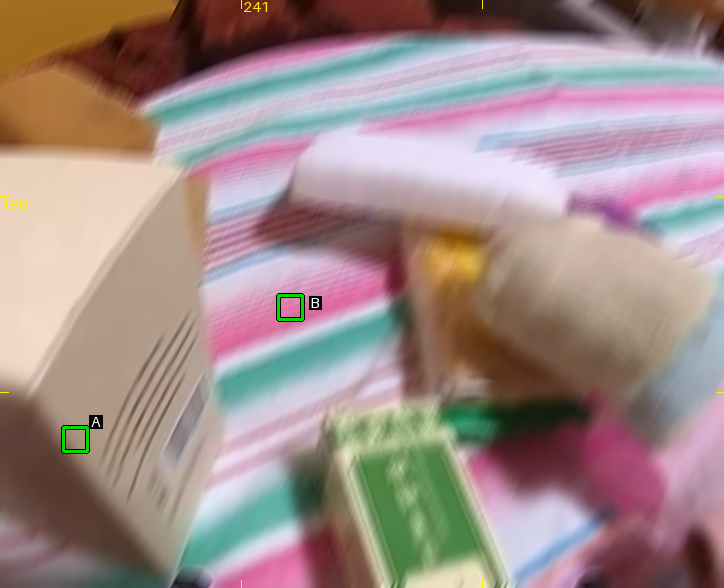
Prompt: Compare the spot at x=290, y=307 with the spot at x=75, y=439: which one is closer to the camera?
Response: the spot at x=75, y=439

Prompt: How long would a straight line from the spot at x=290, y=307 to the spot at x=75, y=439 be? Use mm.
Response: 127mm

